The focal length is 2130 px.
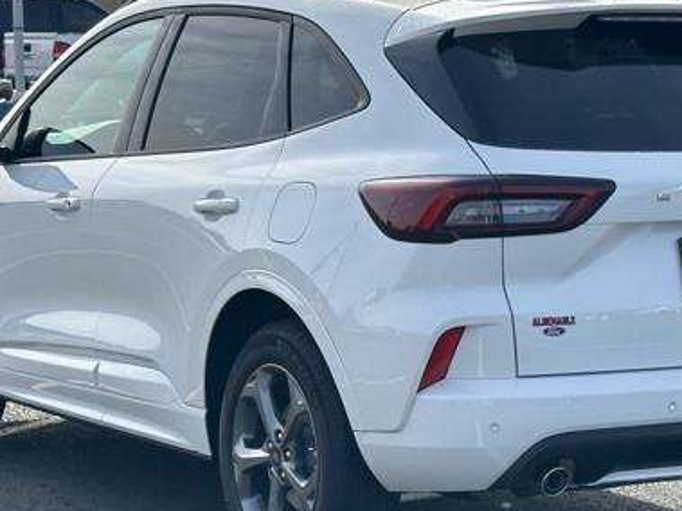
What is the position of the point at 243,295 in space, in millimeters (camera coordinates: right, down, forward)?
(-281, 117, 6163)

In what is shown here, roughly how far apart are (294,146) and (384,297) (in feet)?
2.44

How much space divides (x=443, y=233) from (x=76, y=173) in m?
2.03

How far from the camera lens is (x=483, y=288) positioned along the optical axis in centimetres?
546

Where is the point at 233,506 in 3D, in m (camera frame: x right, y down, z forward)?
(-0.32, 0.74, 6.32)

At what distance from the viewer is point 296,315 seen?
19.6 feet

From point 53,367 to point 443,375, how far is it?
2176mm

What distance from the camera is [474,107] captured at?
18.6 ft

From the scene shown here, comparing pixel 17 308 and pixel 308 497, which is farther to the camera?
pixel 17 308

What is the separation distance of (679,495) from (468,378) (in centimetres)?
219

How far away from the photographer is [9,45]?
31.2m

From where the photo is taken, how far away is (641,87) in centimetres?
584

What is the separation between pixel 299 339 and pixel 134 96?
143cm

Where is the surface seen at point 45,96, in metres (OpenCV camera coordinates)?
(-1.05, -0.57, 7.60)

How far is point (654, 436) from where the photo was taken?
18.2 feet

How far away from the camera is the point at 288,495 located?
6105 mm

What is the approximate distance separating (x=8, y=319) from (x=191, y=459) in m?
0.98

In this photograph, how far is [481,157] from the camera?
5524 millimetres

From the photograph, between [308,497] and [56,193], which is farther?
[56,193]

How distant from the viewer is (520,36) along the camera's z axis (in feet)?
19.1
